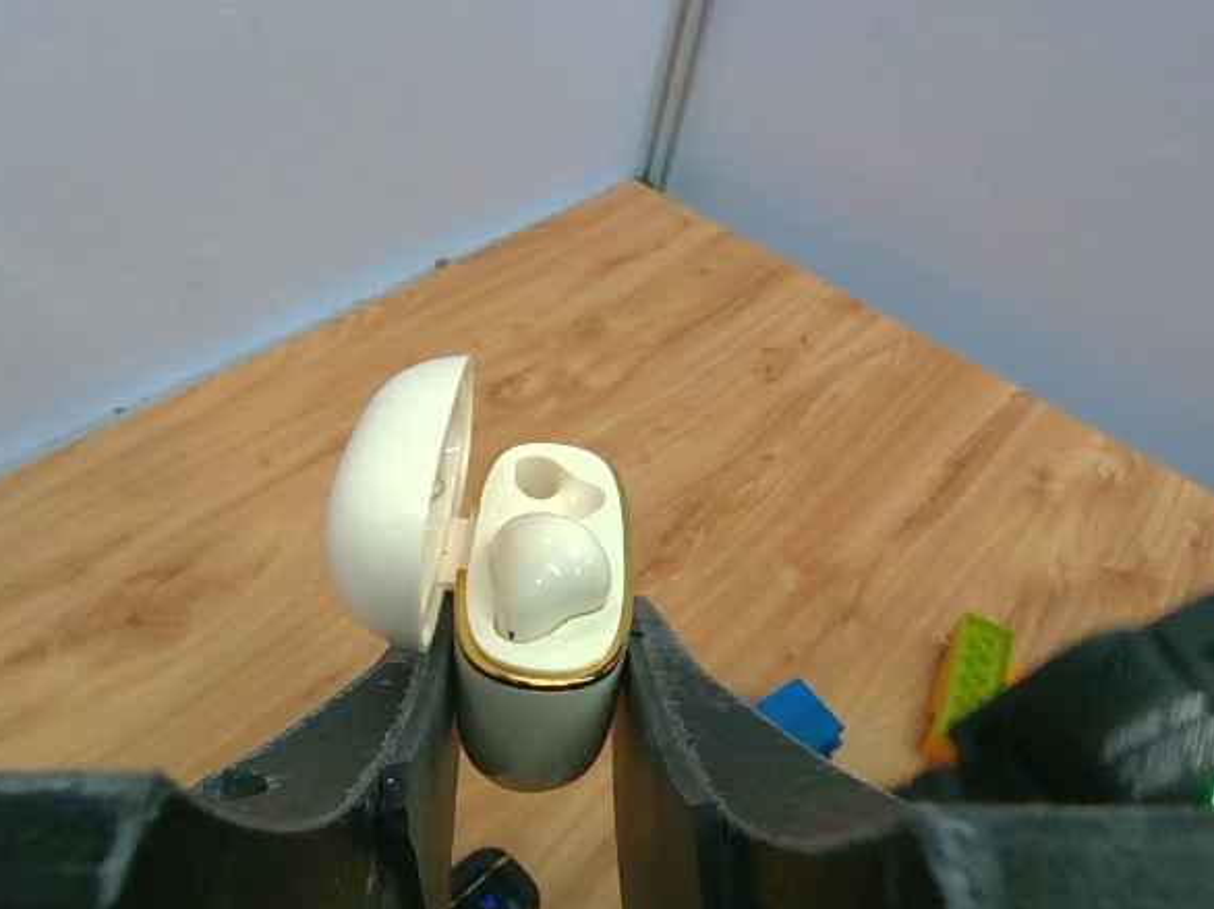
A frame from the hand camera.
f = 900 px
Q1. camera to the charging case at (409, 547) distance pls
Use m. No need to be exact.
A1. 0.10

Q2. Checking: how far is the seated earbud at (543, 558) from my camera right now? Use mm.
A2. 108

